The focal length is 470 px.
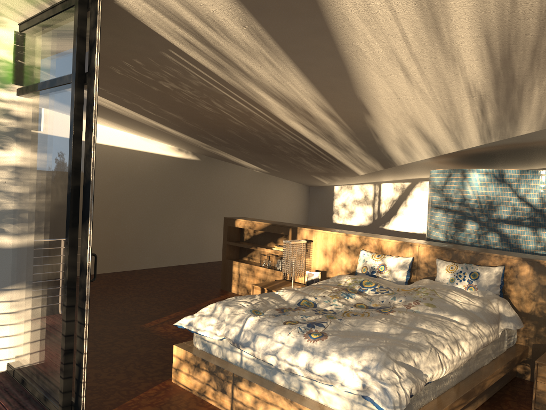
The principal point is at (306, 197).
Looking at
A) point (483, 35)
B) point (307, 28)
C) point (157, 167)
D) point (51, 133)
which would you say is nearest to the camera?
point (483, 35)

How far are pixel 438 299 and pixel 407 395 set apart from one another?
1.36m

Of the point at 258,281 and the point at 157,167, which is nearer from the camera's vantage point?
the point at 258,281

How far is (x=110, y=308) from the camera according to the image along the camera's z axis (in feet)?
16.9

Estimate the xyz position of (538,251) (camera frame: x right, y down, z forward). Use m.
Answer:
(2.24, 0.51, 4.53)

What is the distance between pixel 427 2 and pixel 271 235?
4.21 metres

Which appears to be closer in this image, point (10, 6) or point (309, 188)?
point (10, 6)

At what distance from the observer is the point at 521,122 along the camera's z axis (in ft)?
12.4

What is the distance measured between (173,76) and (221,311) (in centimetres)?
203

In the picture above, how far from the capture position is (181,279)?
22.4ft

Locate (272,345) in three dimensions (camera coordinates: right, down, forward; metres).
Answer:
(-0.20, 0.88, 2.82)

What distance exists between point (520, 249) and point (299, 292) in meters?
2.33

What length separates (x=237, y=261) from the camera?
20.5ft

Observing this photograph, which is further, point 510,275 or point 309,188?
point 309,188

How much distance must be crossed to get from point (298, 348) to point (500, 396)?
5.70 feet

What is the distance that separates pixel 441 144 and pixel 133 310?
147 inches

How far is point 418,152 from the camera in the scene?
541cm

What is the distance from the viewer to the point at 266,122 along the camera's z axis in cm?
509

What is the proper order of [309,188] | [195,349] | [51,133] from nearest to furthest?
[51,133] → [195,349] → [309,188]

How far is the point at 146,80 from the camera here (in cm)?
424

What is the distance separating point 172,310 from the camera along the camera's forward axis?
519 centimetres

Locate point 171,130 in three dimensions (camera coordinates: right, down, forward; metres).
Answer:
(-1.81, -0.91, 6.38)

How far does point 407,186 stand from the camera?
8.75 metres
